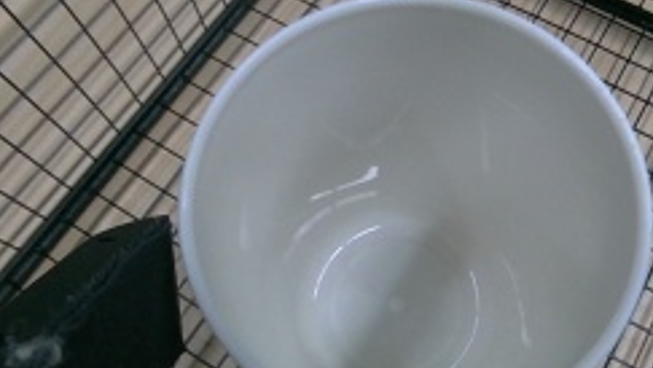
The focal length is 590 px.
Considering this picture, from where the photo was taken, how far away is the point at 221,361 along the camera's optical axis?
18.6 centimetres

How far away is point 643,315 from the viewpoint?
0.595 ft

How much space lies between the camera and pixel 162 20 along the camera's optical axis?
240 millimetres

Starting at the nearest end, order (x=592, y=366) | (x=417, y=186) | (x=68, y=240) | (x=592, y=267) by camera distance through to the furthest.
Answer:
1. (x=592, y=366)
2. (x=592, y=267)
3. (x=417, y=186)
4. (x=68, y=240)

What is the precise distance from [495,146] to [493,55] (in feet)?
0.090

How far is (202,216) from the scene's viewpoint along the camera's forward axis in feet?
0.310

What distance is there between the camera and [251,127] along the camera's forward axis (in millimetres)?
107

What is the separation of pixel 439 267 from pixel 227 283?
10.1cm

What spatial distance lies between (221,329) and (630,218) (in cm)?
6.2

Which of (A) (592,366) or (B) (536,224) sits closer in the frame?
(A) (592,366)

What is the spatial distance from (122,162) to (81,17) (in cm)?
7.1

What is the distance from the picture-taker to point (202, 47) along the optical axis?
22.7cm

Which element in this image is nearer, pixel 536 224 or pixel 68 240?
pixel 536 224

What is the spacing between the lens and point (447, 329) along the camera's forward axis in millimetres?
180

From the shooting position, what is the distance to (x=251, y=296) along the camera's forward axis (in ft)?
0.384

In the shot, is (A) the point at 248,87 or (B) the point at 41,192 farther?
(B) the point at 41,192

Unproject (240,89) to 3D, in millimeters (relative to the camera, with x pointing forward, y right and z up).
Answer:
(98, -14, 15)

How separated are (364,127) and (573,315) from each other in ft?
0.208

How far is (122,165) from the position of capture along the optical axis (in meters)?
0.215

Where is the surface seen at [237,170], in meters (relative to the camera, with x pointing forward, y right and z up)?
(0.108, -0.016, 0.002)

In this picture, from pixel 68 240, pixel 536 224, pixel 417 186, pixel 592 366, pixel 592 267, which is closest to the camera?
pixel 592 366

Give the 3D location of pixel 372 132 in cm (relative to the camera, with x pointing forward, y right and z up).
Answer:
(13.9, 1.1, 1.2)

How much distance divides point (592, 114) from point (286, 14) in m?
0.164
